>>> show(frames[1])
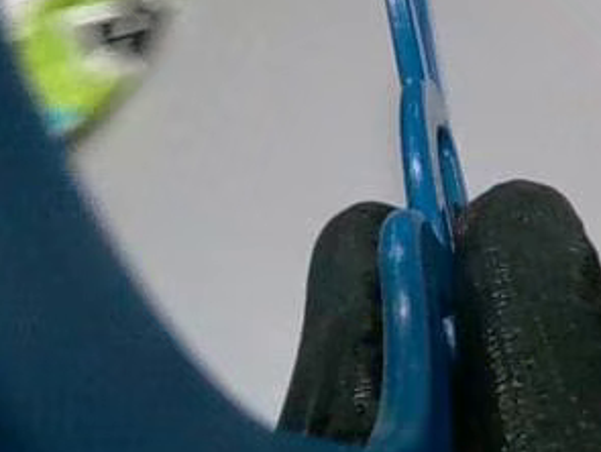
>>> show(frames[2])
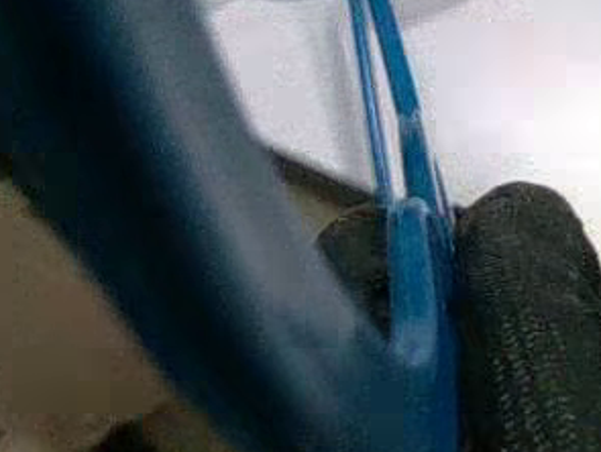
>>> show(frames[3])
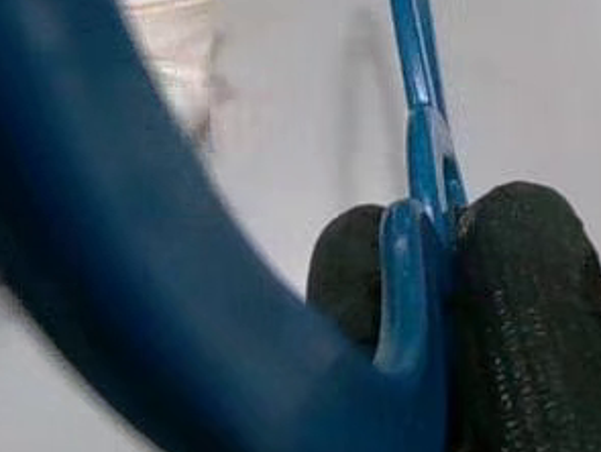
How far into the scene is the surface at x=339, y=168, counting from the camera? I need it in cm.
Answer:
around 26.1 cm
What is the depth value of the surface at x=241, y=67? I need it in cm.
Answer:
around 29.1 cm
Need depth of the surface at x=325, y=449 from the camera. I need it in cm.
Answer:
around 5.8 cm
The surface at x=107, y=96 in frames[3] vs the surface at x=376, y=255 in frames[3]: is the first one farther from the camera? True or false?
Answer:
false
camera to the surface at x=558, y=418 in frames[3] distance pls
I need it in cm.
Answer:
around 5.8 cm
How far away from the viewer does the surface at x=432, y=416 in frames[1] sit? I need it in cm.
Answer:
around 6.3 cm
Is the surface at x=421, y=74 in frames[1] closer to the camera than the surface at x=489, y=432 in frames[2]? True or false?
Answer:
false
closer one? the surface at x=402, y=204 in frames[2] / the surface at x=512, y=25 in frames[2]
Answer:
the surface at x=402, y=204 in frames[2]
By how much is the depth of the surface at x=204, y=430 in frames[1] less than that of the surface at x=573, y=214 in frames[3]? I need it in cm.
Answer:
2.3 cm
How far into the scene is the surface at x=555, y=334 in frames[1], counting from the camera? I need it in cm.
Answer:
around 6.4 cm
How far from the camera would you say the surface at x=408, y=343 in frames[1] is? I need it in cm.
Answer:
around 6.7 cm
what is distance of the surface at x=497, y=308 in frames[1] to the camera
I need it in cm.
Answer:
around 6.8 cm
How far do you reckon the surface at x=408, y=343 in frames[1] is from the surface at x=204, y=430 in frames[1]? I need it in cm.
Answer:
around 1.9 cm
